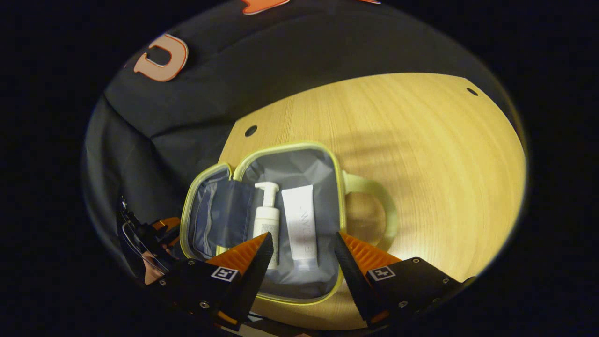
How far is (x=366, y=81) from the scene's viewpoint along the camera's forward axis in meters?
0.358

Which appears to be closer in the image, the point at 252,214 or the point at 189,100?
the point at 252,214

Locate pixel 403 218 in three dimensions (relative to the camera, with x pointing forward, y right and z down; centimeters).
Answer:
(19.0, 16.4, 8.4)

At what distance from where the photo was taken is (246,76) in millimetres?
349

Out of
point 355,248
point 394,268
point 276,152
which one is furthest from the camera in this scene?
point 276,152

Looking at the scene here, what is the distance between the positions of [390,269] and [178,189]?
2.658ft

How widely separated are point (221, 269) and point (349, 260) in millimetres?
93

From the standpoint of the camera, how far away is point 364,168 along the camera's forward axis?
260 mm

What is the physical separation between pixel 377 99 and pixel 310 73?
219 millimetres

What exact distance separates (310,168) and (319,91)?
321 mm

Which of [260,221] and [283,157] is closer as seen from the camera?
[260,221]

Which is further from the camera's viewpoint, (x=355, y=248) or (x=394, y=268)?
(x=355, y=248)

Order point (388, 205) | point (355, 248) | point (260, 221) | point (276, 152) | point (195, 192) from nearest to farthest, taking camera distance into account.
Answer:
point (355, 248), point (388, 205), point (260, 221), point (276, 152), point (195, 192)

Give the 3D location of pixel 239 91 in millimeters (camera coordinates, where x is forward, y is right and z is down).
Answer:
(404, -208, -312)

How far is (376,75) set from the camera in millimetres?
349

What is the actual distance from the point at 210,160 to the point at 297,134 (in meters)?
0.484

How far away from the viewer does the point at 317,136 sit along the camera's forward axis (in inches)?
13.51

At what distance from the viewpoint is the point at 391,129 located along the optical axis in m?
0.263

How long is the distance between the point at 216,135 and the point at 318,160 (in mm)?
569

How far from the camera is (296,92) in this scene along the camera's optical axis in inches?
17.57

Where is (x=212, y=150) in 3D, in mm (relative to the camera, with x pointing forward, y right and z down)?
(622, -423, -121)

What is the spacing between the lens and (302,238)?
0.775 feet

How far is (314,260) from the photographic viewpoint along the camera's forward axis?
21.3 centimetres
